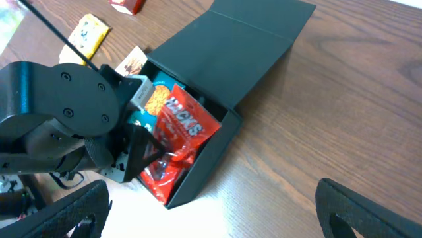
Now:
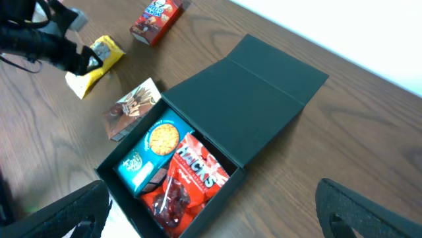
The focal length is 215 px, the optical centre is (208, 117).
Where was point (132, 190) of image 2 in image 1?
hidden
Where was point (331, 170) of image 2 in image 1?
[326, 101]
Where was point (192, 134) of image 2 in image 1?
[182, 88]
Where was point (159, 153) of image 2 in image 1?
[155, 114]
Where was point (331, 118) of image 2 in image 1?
[321, 49]
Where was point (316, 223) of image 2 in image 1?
[315, 154]
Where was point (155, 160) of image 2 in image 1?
[152, 121]
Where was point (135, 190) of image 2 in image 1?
hidden
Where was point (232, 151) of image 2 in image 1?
[221, 95]
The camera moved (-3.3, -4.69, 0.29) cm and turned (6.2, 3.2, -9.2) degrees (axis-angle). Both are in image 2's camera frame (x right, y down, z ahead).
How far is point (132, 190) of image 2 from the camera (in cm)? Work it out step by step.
In image 1: hidden, so can't triangulate
Depth ≈ 39.0 cm
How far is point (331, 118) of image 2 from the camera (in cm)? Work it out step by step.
In image 1: (321, 49)
Lens distortion: small
Corrected for the turn = (321, 49) rotated by (-6.2, -3.2, 9.2) degrees = (311, 92)
Disparity in y = 92 - 118 = -26 px
Pixels from centre = 92 - 117 = -25 px
Depth = (focal length · move down - pixels from centre · move ahead) / disparity = (215 · (-4.69) - (-25) · 0.29) / (-26) = (-1008.35 - (-7.25)) / (-26) = -1001.1 / (-26) = 38.5 cm
